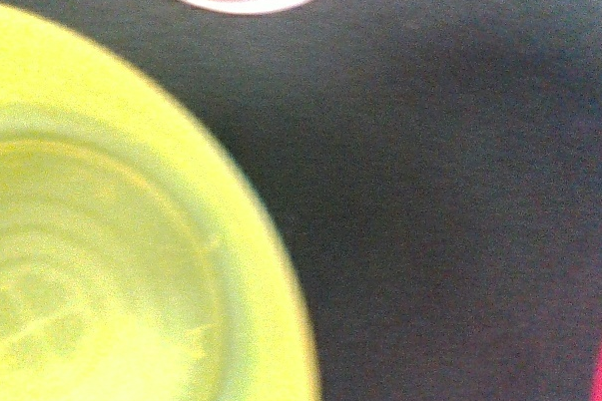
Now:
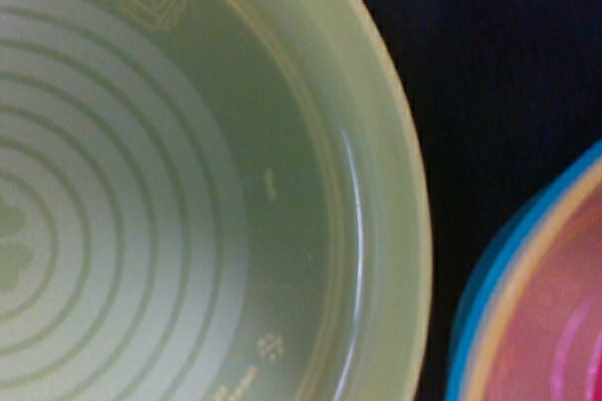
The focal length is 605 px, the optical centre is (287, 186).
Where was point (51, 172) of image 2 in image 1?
out of view
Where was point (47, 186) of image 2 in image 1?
out of view
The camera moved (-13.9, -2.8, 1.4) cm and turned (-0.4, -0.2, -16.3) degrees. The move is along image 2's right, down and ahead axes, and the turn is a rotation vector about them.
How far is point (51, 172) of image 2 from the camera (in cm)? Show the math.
In image 1: out of view, so can't triangulate
Depth by eye: about 13.0 cm
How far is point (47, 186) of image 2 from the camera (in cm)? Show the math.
In image 1: out of view, so can't triangulate
Depth by eye: about 13.0 cm
